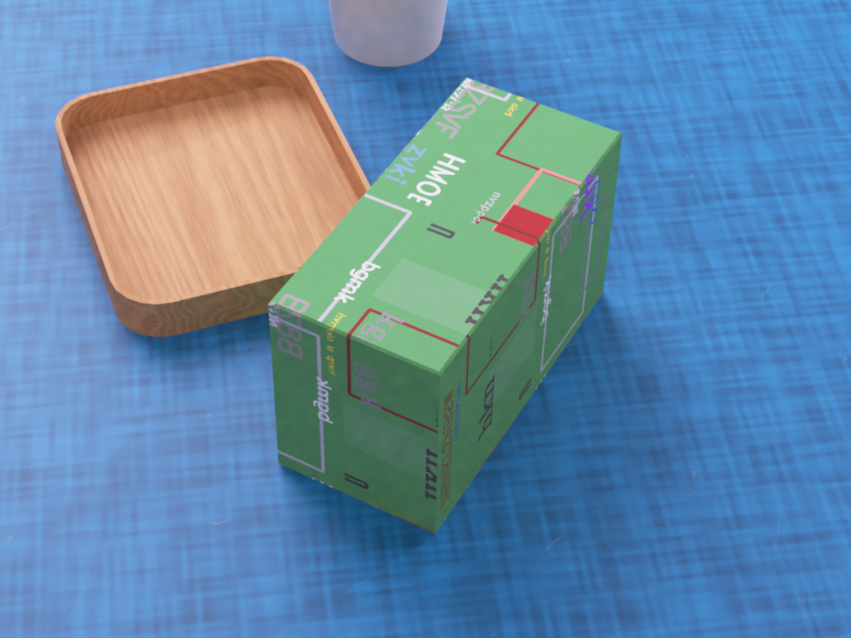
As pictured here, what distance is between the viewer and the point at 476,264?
1.879ft

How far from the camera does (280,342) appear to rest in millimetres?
570

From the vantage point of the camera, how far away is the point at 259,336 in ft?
2.155

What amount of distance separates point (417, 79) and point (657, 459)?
0.722ft

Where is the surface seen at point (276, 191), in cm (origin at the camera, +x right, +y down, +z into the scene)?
(-5.8, -4.9, 70.6)

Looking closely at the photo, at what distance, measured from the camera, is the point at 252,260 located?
0.680 metres

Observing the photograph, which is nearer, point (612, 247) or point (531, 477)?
point (531, 477)

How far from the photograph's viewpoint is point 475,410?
58.5 cm

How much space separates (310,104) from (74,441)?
0.189 m

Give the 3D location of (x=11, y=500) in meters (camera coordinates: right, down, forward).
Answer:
(-0.136, 0.060, 0.603)

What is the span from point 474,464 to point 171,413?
10.7 centimetres

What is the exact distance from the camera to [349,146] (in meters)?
0.705

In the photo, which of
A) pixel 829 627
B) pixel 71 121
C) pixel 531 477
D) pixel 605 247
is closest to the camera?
pixel 829 627

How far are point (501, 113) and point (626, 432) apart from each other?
117mm

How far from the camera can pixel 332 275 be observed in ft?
1.865

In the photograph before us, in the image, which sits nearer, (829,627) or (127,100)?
(829,627)

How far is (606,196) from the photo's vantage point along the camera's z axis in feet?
2.069
